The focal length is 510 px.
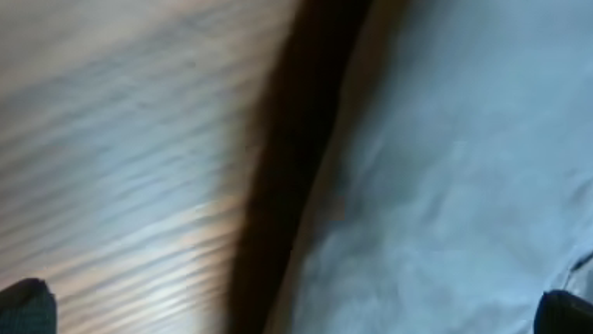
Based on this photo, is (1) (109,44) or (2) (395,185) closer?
(1) (109,44)

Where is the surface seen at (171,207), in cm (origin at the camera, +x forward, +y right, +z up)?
(15.1, -3.7, -1.2)

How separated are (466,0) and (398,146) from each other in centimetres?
4.2

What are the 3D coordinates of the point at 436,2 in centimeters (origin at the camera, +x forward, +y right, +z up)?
(12.2, 3.5, 4.1)

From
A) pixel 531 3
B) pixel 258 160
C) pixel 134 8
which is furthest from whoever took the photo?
pixel 258 160

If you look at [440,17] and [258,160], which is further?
[258,160]

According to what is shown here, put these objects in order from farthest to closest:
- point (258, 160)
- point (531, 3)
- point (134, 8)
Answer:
point (258, 160)
point (531, 3)
point (134, 8)

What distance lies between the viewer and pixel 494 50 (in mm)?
136

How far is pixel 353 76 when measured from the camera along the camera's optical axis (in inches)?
5.38

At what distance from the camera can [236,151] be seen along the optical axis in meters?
0.151

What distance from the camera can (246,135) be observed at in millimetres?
150

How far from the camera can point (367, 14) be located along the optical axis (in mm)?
147

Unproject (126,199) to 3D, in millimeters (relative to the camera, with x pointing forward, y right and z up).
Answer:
(141, -47, -9)

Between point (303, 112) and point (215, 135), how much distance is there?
0.095 ft

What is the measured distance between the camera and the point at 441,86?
135mm

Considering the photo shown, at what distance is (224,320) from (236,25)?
0.383ft

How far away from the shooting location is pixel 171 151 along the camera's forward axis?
140 millimetres

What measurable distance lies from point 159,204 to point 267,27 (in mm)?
60

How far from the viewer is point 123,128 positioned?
0.128 m

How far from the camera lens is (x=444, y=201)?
6.16 inches

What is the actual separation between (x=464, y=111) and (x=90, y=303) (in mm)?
126

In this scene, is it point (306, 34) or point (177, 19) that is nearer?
point (177, 19)

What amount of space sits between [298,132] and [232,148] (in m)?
0.023
